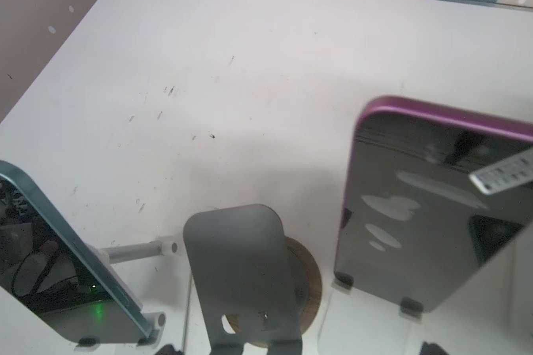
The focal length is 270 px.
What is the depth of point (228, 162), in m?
0.304
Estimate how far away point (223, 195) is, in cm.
29.1
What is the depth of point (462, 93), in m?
0.291
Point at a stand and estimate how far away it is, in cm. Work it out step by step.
Pixel: (239, 267)
Edges: (237, 206), (259, 345)
Size in pixels = sqrt((259 - 237)^2 + (345 - 206)^2) = 141 px
Actual size ≈ 9.5 cm
Depth = focal length * actual size / size in pixels = 270 * 9.5 / 141 = 18.2 cm
